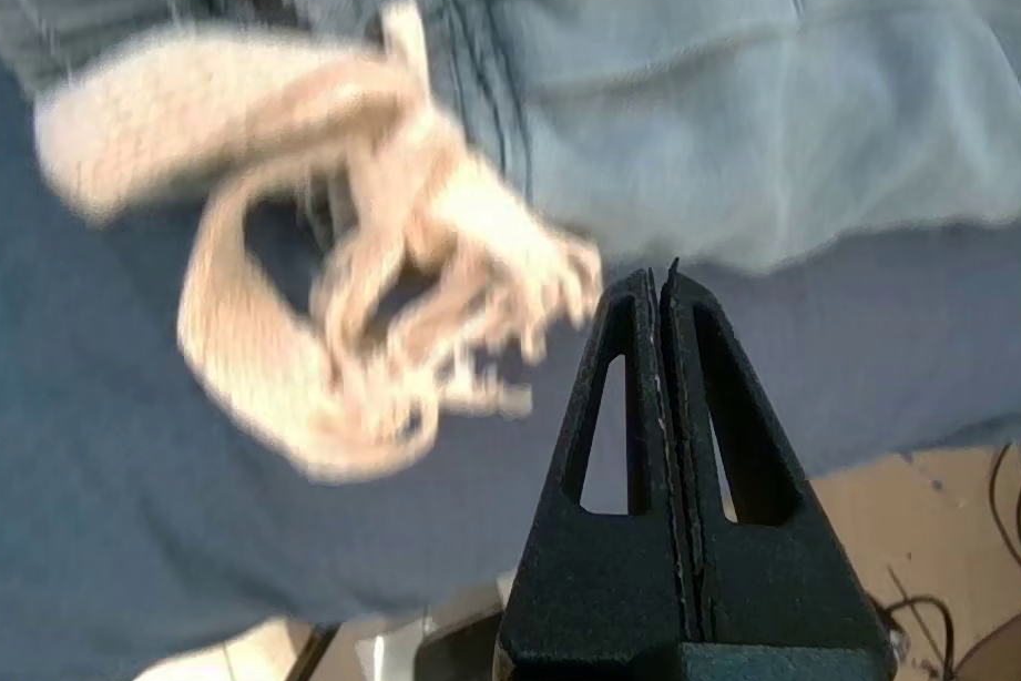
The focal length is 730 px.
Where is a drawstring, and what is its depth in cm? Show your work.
Position in the image: (358, 277)
Opposite edges: (177, 331), (459, 124)
Apparent size = √((459 - 177)² + (331 - 124)²) = 350 px
Actual size ≈ 7.7 cm
Distance = focal length · actual size / apparent size = 730 · 7.7 / 350 = 16.1 cm
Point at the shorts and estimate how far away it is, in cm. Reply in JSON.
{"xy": [793, 101], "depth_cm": 21.5}
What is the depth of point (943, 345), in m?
0.320
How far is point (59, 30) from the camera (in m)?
0.150
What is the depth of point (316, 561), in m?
0.234
